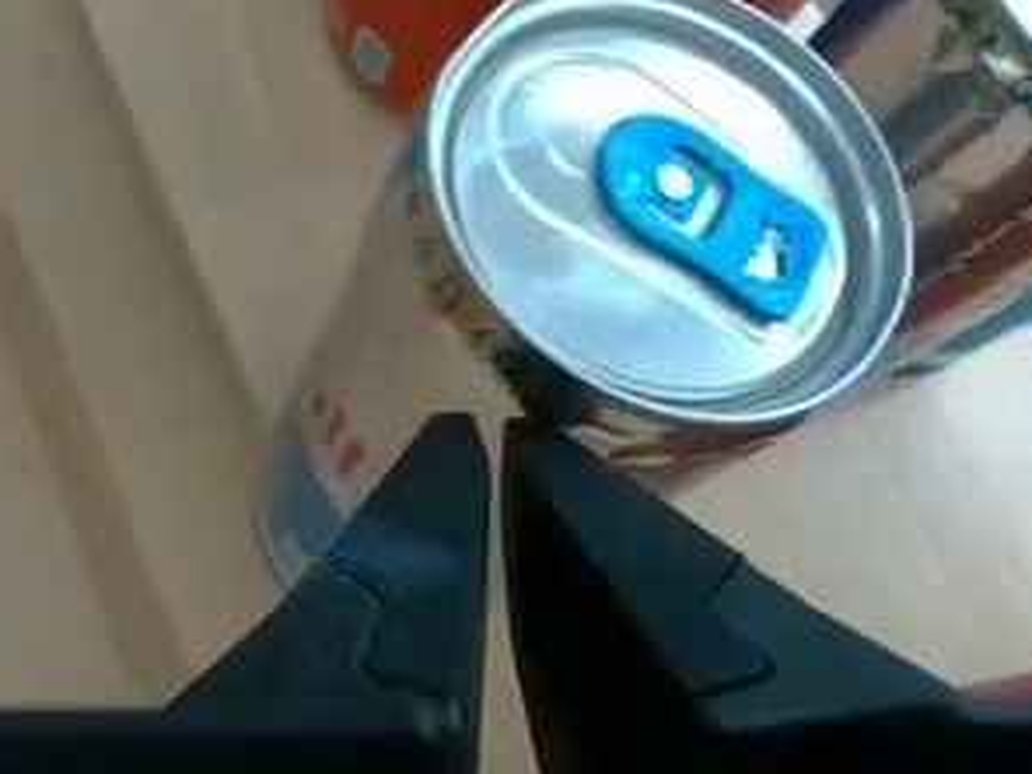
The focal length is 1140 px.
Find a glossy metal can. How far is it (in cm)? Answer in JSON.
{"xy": [627, 278], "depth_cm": 10.7}
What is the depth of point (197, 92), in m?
0.262
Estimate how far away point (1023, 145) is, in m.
0.145
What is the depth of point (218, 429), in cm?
27.5
